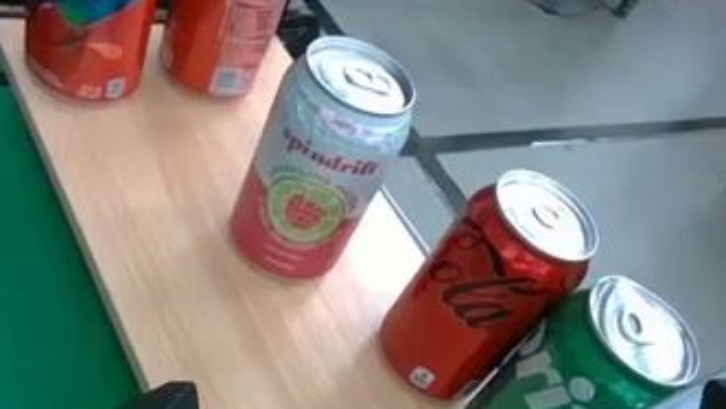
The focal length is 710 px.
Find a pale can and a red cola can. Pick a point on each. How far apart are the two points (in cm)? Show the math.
Pale can: pixel (331, 141), depth ≈ 32.2 cm
Red cola can: pixel (512, 256), depth ≈ 31.1 cm
Difference in the image plane ≈ 9.6 cm
Depth difference = 32.2 - 31.1 = 1.1 cm
Straight-line distance = √(difference in the image plane² + depth difference²) = √(9.6² + 1.1²) = 9.7 cm
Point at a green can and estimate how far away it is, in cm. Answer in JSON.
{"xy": [604, 359], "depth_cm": 28.8}
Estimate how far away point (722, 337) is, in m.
2.111
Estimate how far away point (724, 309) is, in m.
2.213
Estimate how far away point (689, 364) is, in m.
0.298
